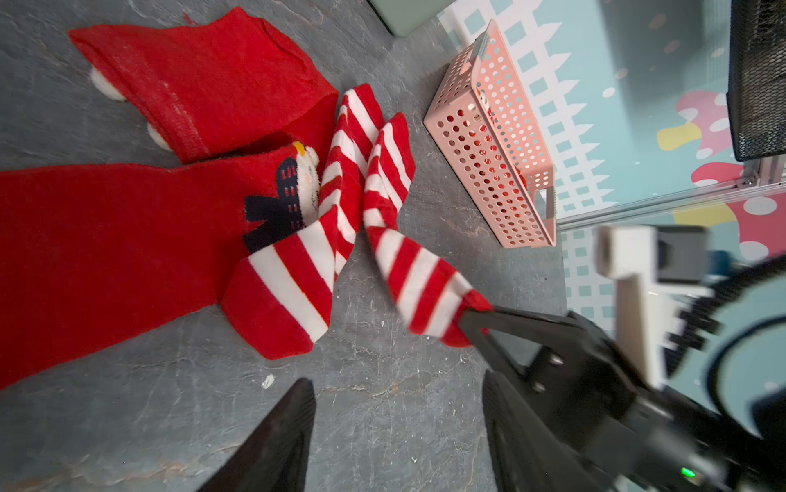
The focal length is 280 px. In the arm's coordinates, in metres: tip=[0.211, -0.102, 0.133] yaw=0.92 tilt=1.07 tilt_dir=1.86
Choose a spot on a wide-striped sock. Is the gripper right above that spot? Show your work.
Wide-striped sock: pixel (432, 292)
Where the gripper would land: (256, 368)
Gap right in the picture ≈ 0.105 m
Gap up in the picture ≈ 0.050 m
Picture right, in the arm's axes = (cos(yaw), sin(yaw)) = (cos(0.92), sin(0.92)) = (0.606, 0.796)
Picture up, in the arm's axes = (-sin(yaw), cos(yaw)) = (-0.796, 0.606)
Move = gap right × picture right + gap up × picture up = 0.105 × (0.606, 0.796) + 0.050 × (-0.796, 0.606) = (0.024, 0.114) m
Goal = tip + move = (0.211, -0.102) + (0.024, 0.114) = (0.235, 0.012) m
Length of the move = √(0.024² + 0.114²) = 0.116 m
Lined up (within 0.02 m)? 0.116 ≥ 0.02, so no
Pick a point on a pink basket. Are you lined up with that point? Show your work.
Pink basket: pixel (481, 125)
Where the gripper would land: (256, 368)
Gap right in the picture ≈ 0.199 m
Gap up in the picture ≈ 0.248 m
Picture right, in the arm's axes = (cos(yaw), sin(yaw)) = (cos(0.92), sin(0.92)) = (0.606, 0.796)
Picture up, in the arm's axes = (-sin(yaw), cos(yaw)) = (-0.796, 0.606)
Move = gap right × picture right + gap up × picture up = 0.199 × (0.606, 0.796) + 0.248 × (-0.796, 0.606) = (-0.077, 0.309) m
Goal = tip + move = (0.211, -0.102) + (-0.077, 0.309) = (0.134, 0.207) m
Length of the move = √((-0.077)² + 0.309²) = 0.318 m
Lined up (within 0.02 m)? 0.318 ≥ 0.02, so no
